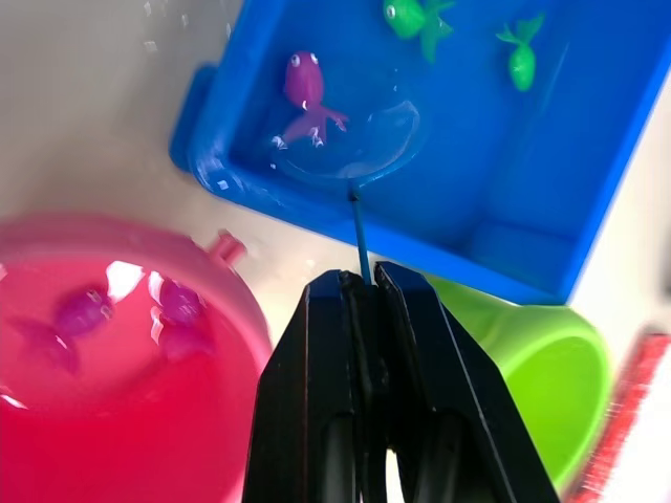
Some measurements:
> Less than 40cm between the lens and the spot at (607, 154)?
Yes
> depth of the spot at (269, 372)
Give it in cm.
Around 6.3cm
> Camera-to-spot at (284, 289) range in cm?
Around 19.9cm
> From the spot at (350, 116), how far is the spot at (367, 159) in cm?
Around 2.2cm
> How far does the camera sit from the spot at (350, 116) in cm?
Around 19.3cm
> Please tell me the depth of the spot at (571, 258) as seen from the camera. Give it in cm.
Around 19.8cm
